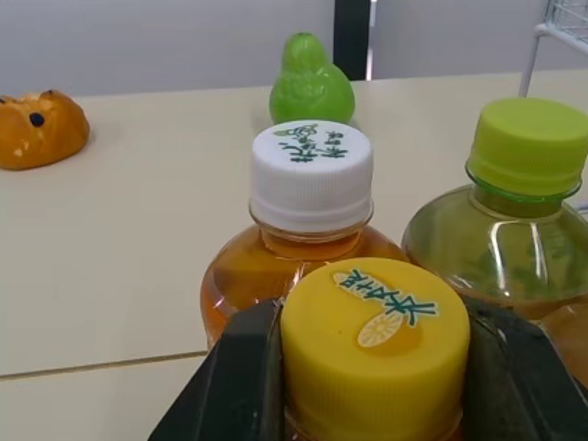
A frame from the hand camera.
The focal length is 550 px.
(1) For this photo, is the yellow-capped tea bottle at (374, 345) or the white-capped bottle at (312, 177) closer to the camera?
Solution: The yellow-capped tea bottle
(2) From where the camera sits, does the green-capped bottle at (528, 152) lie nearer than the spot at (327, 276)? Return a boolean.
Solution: False
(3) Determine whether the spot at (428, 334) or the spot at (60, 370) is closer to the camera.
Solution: The spot at (428, 334)
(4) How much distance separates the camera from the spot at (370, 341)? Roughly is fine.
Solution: Roughly 3 in
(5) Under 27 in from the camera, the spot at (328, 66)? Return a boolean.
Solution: True
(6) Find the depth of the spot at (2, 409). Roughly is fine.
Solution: Roughly 10 in
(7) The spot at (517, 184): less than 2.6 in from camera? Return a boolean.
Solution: False
